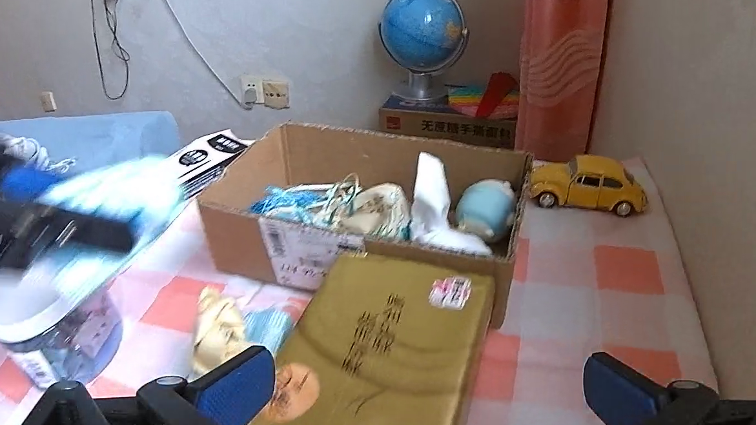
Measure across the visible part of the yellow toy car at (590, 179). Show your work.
Physical size ~ 5.2 cm
Edge pixels: (587, 209), (593, 155)
Apparent size = sqrt((593 - 587)**2 + (209 - 155)**2) = 54 px
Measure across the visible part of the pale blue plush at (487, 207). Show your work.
Physical size ~ 4.3 cm
Edge pixels: (461, 195), (513, 220)
Apparent size = sqrt((513 - 461)**2 + (220 - 195)**2) = 58 px
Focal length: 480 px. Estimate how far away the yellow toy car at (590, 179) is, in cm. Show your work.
Depth = focal length * physical size / apparent size = 480 * 5.2 / 54 = 46.2 cm
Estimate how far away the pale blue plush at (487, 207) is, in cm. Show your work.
Depth = focal length * physical size / apparent size = 480 * 4.3 / 58 = 35.6 cm
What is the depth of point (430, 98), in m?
1.16
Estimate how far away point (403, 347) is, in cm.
23.0
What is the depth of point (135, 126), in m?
0.80
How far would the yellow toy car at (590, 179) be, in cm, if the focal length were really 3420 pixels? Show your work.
Depth = focal length * physical size / apparent size = 3420 * 5.2 / 54 = 329.3 cm
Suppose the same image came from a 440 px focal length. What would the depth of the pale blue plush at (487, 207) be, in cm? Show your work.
Depth = focal length * physical size / apparent size = 440 * 4.3 / 58 = 32.6 cm
